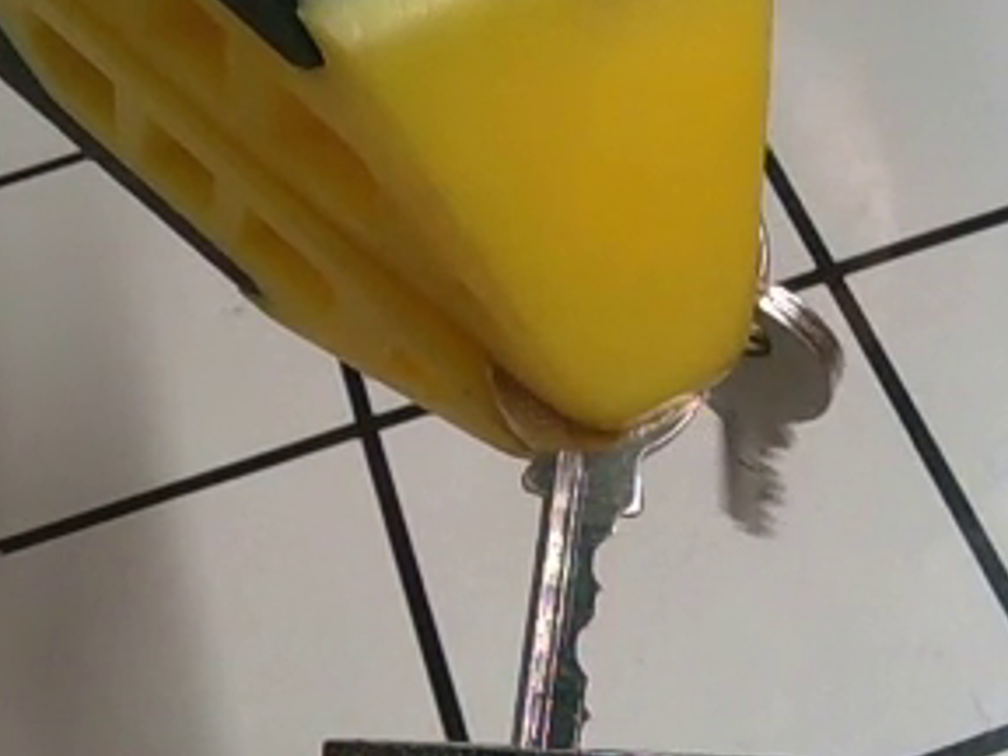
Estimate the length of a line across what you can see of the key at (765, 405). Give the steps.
Physical span ≈ 4.1 cm
Edge pixels: (725, 495), (810, 310)
Span in pixels = √((810 − 725)² + (495 − 310)²) = 204 px
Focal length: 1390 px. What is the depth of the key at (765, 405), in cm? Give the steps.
Depth = focal length × physical span / span in pixels = 1390 × 4.1 / 204 = 27.9 cm
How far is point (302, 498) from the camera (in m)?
0.27
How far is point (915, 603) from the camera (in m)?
0.25
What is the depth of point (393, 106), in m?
0.08
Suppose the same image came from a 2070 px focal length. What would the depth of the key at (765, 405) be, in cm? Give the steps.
Depth = focal length × physical span / span in pixels = 2070 × 4.1 / 204 = 41.6 cm
